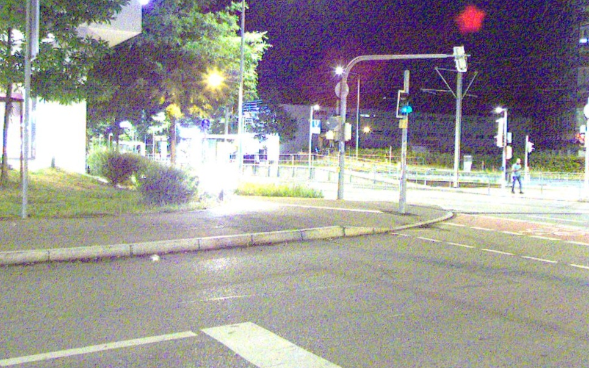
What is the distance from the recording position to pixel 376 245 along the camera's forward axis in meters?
9.51

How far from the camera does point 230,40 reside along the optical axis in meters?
32.6

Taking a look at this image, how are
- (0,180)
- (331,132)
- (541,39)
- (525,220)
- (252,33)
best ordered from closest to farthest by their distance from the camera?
(0,180) → (525,220) → (331,132) → (252,33) → (541,39)

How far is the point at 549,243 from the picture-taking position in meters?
10.7

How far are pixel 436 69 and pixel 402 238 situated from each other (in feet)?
100

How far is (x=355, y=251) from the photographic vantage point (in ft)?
28.9

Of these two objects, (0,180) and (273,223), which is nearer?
(273,223)

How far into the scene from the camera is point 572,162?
58754mm

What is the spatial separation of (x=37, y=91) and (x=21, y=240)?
6534 mm

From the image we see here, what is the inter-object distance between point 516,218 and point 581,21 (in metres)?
55.2

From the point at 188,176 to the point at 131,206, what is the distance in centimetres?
234

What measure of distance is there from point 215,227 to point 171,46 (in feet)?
75.4

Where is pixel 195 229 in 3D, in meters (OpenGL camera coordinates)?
(-1.52, -0.67, -8.99)

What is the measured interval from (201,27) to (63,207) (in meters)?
22.6

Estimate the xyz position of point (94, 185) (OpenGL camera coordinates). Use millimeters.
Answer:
(-5373, -55, -15584)

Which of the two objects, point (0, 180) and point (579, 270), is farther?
point (0, 180)

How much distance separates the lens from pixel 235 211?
10965 millimetres

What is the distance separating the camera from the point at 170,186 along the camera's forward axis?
12142 millimetres

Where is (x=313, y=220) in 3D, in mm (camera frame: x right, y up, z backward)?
(295, -614, -10887)

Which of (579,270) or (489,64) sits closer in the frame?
(579,270)

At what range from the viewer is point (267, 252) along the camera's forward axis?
8.27m

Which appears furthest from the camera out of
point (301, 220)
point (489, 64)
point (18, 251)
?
point (489, 64)

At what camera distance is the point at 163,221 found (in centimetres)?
957
